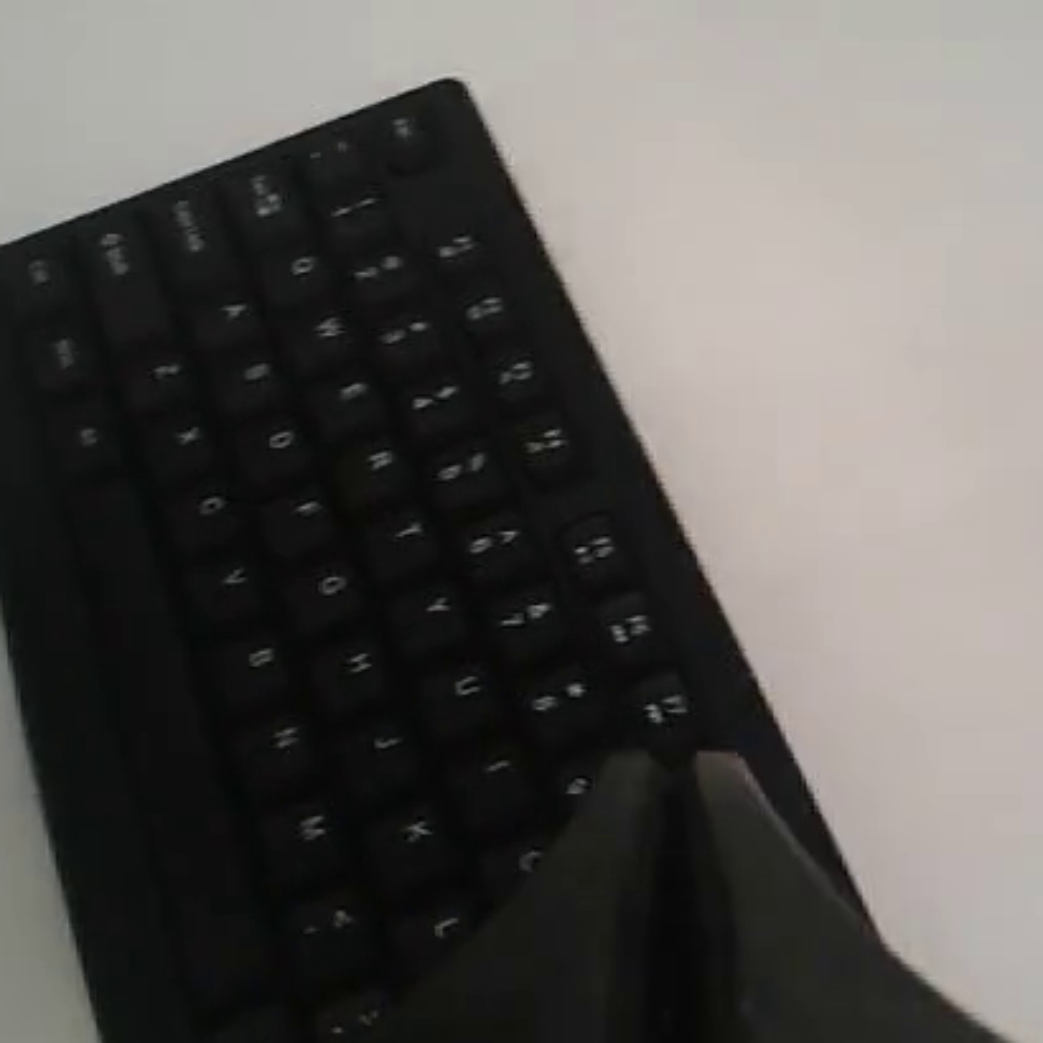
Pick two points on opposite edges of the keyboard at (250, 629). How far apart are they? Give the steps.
Actual size ≈ 14.3 cm
Endpoints: (24, 720), (650, 469)
Apparent size = √((650 − 24)² + (720 − 469)²) = 674 px
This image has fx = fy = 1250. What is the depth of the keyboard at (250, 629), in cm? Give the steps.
Distance = focal length × actual size / apparent size = 1250 × 14.3 / 674 = 26.5 cm
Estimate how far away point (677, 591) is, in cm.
26.3
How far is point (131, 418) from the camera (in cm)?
28.7
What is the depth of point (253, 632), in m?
0.264
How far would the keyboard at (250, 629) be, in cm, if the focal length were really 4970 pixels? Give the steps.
Distance = focal length × actual size / apparent size = 4970 × 14.3 / 674 = 105.4 cm
